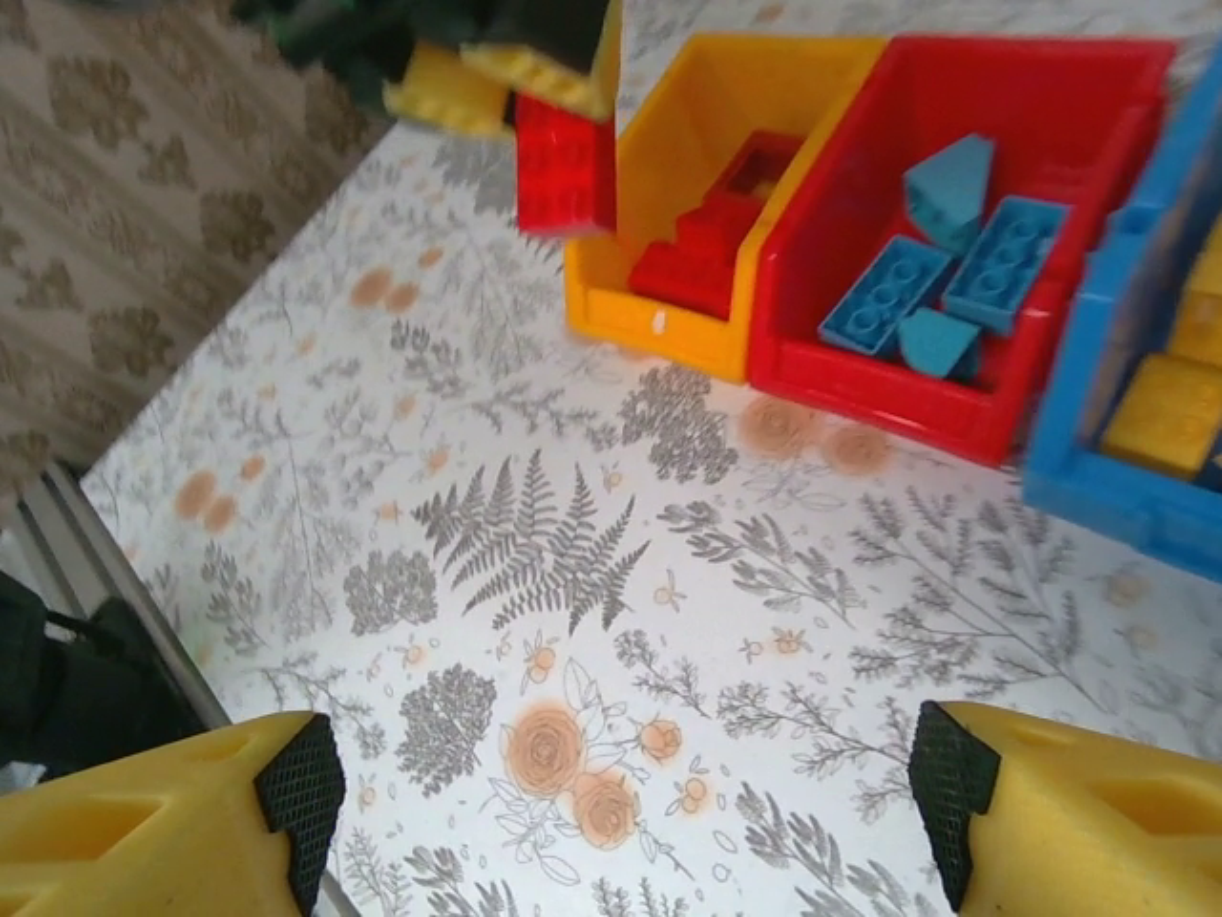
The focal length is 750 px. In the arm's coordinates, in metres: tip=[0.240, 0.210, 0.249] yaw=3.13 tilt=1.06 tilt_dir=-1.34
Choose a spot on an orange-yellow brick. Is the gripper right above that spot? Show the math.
Orange-yellow brick: at (1165, 428)
Going straight down, the gripper lands at: (869, 862)
Gap right in the picture ~ 0.141 m
Gap up in the picture ~ 0.139 m
Picture right, in the arm's axes = (cos(yaw), sin(yaw)) = (cos(3.13), sin(3.13)) = (-1.000, 0.012)
Picture up, in the arm's axes = (-sin(yaw), cos(yaw)) = (-0.012, -1.000)
Move = gap right * picture right + gap up * picture up = 0.141 * (-1.000, 0.012) + 0.139 * (-0.012, -1.000) = (-0.143, -0.137) m
Goal = tip + move = (0.240, 0.210) + (-0.143, -0.137) = (0.097, 0.073) m
Length of the move = sqrt((-0.143)**2 + (-0.137)**2) = 0.198 m
Lined up (within 0.02 m)? 0.198 >= 0.02, so no
